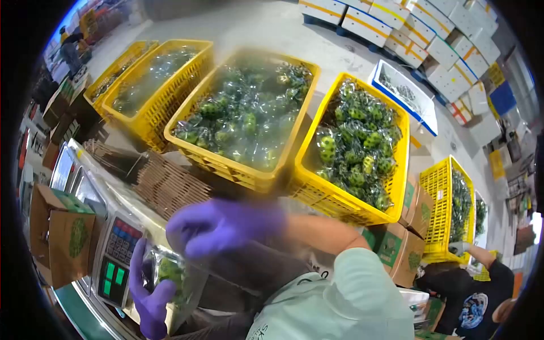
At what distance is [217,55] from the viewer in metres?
1.613

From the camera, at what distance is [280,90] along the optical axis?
0.720 metres

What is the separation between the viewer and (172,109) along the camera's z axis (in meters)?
0.656

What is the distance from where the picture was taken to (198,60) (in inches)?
25.41

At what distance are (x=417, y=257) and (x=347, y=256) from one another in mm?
701

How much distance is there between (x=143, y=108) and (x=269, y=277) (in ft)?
2.360

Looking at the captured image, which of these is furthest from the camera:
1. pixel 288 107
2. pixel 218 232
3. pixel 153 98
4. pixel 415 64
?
pixel 415 64

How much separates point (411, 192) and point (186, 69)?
1.221 m

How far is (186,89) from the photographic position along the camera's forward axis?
2.249ft

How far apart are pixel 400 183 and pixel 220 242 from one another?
2.089ft

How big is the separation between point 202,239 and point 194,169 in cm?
62.5

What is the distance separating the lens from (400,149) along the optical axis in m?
0.626

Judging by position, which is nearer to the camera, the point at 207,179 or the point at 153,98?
the point at 153,98

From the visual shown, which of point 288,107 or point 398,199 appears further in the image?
point 288,107

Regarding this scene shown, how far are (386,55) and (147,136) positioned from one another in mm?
2433

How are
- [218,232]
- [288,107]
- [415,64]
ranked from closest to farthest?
1. [218,232]
2. [288,107]
3. [415,64]

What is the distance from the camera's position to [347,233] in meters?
0.302

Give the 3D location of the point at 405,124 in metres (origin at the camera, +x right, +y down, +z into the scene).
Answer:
(0.586, -0.238, 0.656)

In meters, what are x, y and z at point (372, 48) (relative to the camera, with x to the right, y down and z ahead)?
(1.057, -1.480, 1.468)

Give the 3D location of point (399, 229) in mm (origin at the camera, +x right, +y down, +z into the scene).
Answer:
(502, 242, 602)

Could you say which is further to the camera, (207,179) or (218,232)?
(207,179)

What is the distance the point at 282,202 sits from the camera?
74.2 cm

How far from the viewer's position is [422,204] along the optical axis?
0.680 meters
